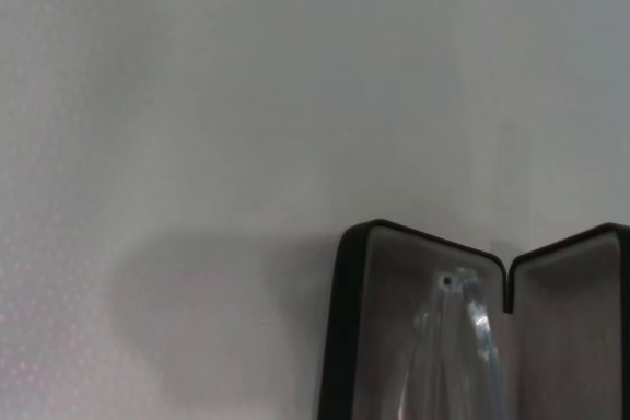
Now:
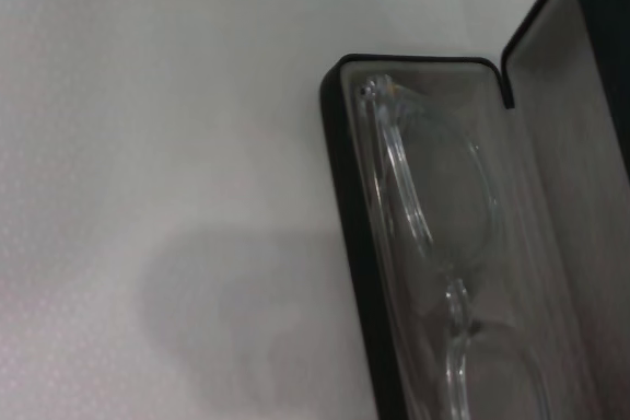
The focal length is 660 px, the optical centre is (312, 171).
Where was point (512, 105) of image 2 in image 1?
[510, 310]
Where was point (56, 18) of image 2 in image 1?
[98, 144]
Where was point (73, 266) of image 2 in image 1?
[51, 402]
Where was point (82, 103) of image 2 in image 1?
[101, 233]
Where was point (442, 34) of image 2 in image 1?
[459, 215]
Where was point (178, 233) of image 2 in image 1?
[160, 383]
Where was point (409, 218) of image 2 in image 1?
[388, 411]
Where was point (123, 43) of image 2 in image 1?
[155, 178]
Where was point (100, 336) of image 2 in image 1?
out of view
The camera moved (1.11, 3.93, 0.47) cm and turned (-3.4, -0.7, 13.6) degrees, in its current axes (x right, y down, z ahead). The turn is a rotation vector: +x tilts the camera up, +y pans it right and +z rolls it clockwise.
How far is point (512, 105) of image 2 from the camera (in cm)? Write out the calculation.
In image 1: (510, 310)
Lens distortion: small
With the camera's turn undone = (510, 310) rotated by (3.4, 0.7, -13.6) degrees = (539, 219)
Shift in y = 219 - 105 = 114 px
Pixels from centre = 219 - 171 = 48 px
Depth = (focal length * move down - pixels from centre * move ahead) / shift = (660 * 3.93 - 48 * 0.47) / 114 = (2593.8 - 22.56) / 114 = 2571.24 / 114 = 22.6 cm
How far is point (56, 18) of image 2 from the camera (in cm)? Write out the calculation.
In image 1: (98, 144)
Lens distortion: small
With the camera's turn undone = (98, 144) rotated by (3.4, 0.7, -13.6) degrees = (101, 155)
Shift in y = 155 - 18 = 137 px
Pixels from centre = 155 - 171 = -16 px
Depth = (focal length * move down - pixels from centre * move ahead) / shift = (660 * 3.93 - (-16) * 0.47) / 137 = (2593.8 - (-7.52)) / 137 = 2601.32 / 137 = 19.0 cm
